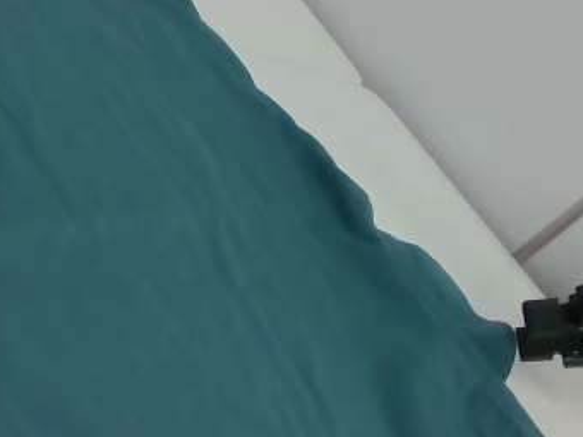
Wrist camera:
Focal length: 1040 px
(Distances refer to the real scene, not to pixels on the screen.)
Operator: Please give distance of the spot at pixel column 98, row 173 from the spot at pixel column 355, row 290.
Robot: 16.1 cm
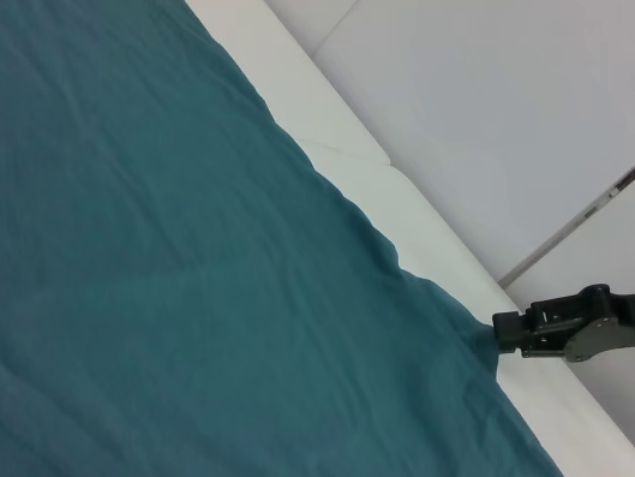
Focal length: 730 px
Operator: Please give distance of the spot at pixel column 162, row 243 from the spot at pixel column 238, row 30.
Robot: 46.7 cm
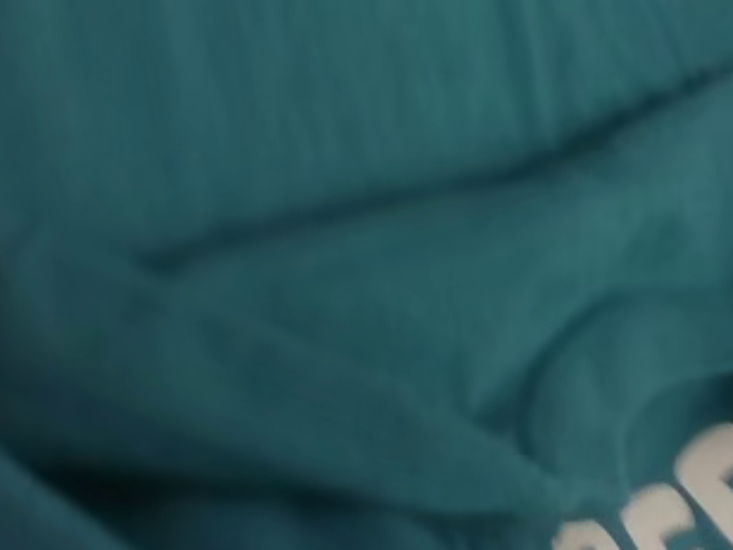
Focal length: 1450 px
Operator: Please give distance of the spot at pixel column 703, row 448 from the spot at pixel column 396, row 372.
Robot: 14.8 cm
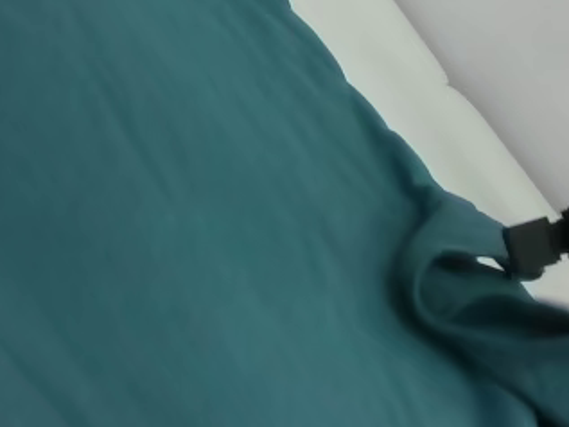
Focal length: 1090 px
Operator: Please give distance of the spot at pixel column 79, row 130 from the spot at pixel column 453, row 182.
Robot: 36.0 cm
